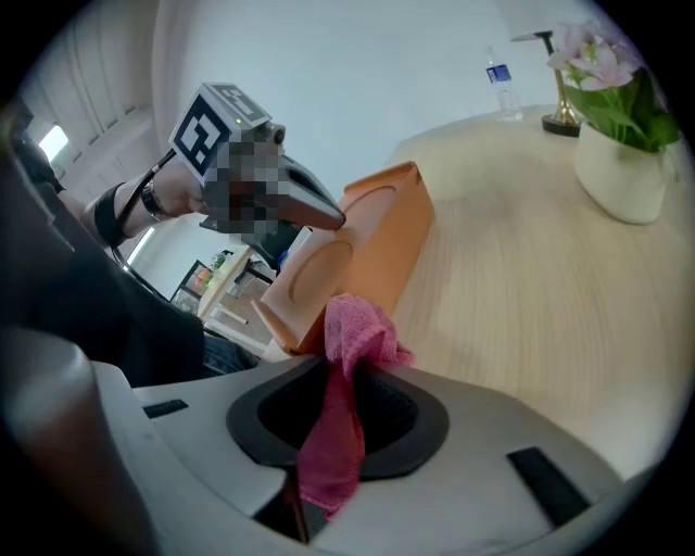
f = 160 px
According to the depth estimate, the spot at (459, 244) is 0.16m from the camera.
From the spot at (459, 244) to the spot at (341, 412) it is 0.19m.
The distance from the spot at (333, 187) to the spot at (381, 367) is 1.16m.
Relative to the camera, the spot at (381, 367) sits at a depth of 0.08m.
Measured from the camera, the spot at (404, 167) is 0.18m away.
